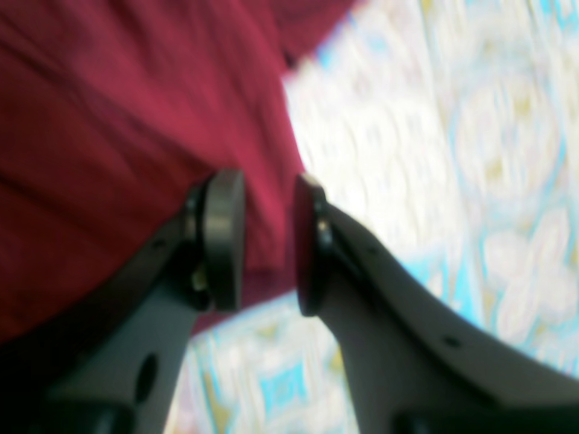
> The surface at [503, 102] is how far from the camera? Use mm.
about 222 millimetres
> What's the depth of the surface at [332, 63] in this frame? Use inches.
about 7.5 inches
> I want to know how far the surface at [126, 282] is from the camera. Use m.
about 0.068 metres
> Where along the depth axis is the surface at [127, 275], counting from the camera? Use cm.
about 7.1 centimetres
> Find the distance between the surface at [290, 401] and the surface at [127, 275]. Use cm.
about 15.7 centimetres
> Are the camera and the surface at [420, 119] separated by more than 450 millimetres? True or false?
false
